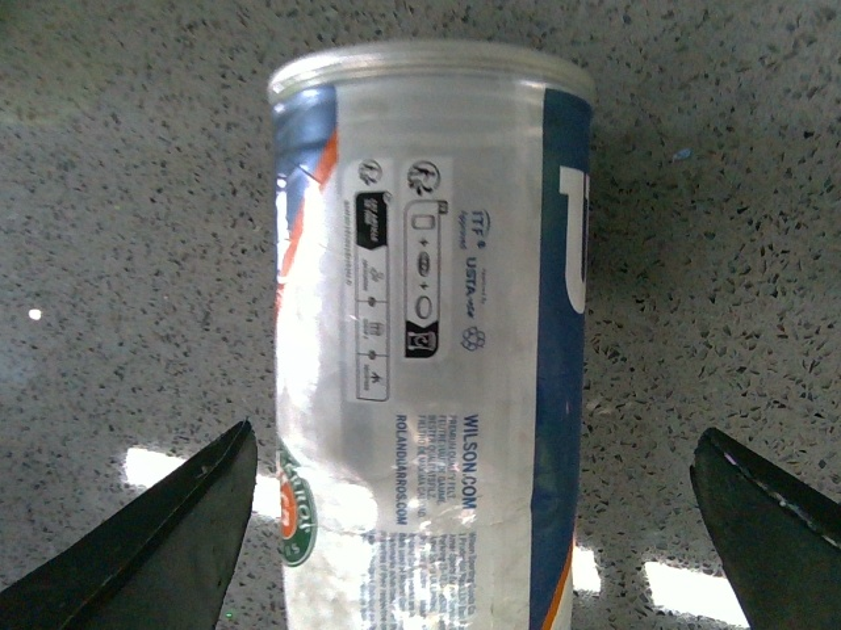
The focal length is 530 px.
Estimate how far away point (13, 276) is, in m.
0.216
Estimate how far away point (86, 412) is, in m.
0.214
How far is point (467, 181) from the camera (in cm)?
9.3
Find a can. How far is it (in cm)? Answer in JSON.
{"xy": [434, 183], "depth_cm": 9.3}
